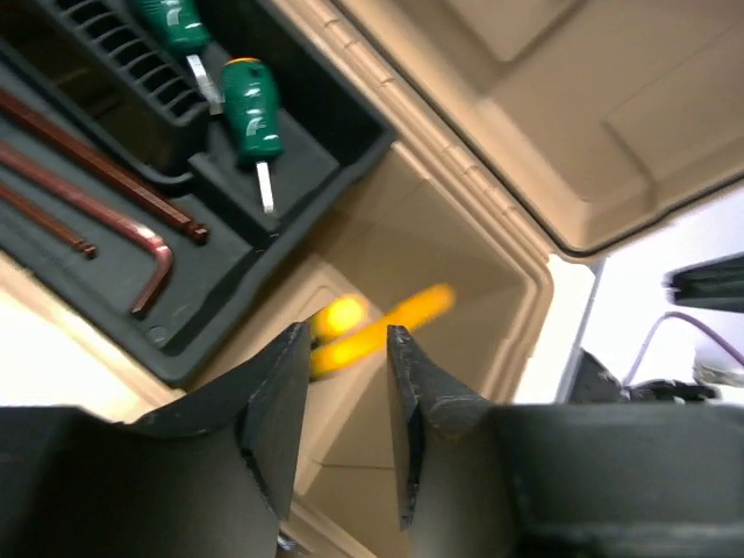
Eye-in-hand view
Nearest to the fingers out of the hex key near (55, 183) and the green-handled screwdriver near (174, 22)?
The hex key

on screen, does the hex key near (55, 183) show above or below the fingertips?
Above

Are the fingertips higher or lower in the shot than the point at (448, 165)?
Lower

